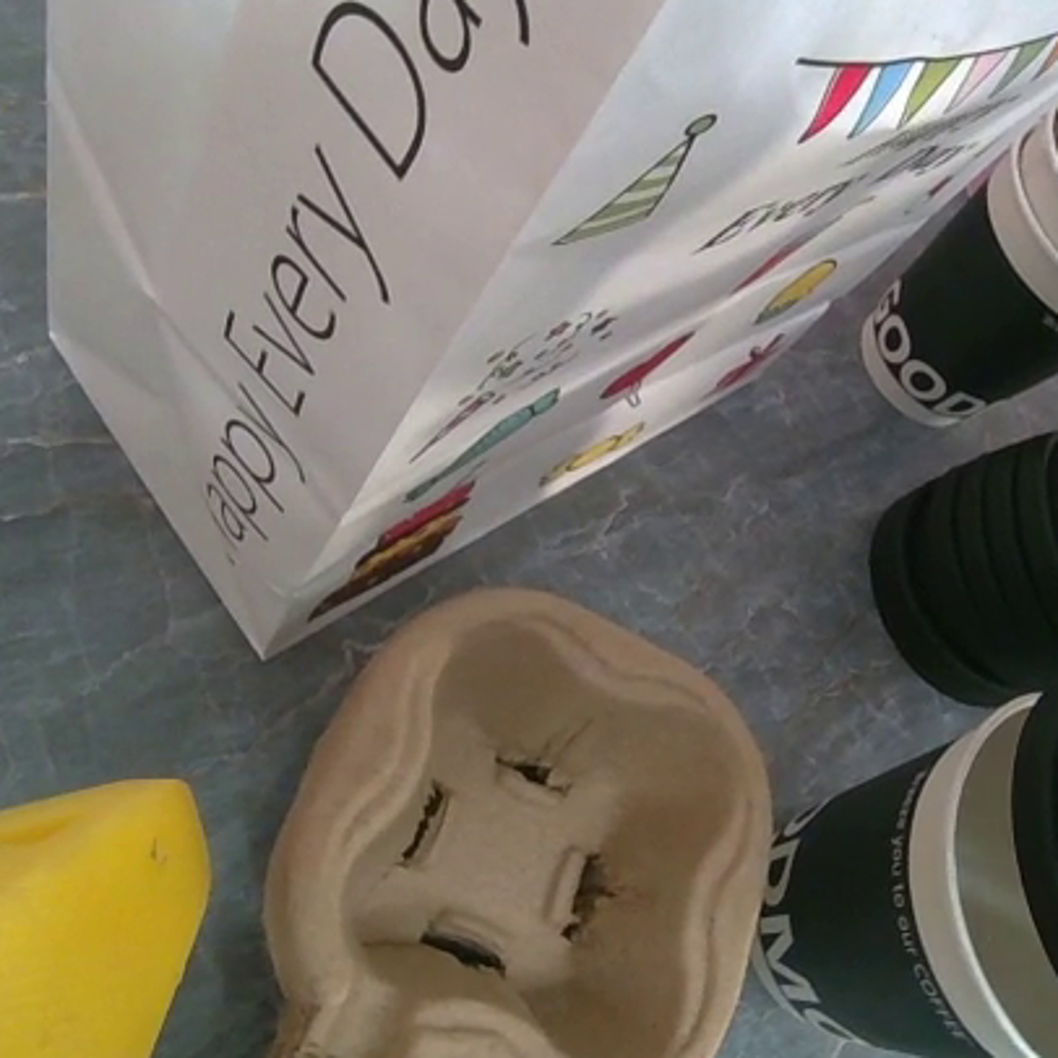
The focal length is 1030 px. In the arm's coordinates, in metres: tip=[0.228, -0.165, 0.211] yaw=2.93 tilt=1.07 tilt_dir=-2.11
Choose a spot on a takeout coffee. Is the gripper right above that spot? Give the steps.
Takeout coffee: pixel (983, 879)
Going straight down, the gripper lands at: (347, 940)
Error right in the picture ≈ 0.115 m
Error up in the picture ≈ 0.011 m
Picture right, in the arm's axes = (cos(yaw), sin(yaw)) = (cos(2.93), sin(2.93)) = (-0.978, 0.210)
Picture up, in the arm's axes = (-sin(yaw), cos(yaw)) = (-0.210, -0.978)
Move = error right × picture right + error up × picture up = 0.115 × (-0.978, 0.210) + 0.011 × (-0.210, -0.978) = (-0.115, 0.013) m
Target = tip + move = (0.228, -0.165) + (-0.115, 0.013) = (0.113, -0.152) m
Length of the move = √((-0.115)² + 0.013²) = 0.116 m
Lined up (within 0.02 m)? 0.116 ≥ 0.02, so no
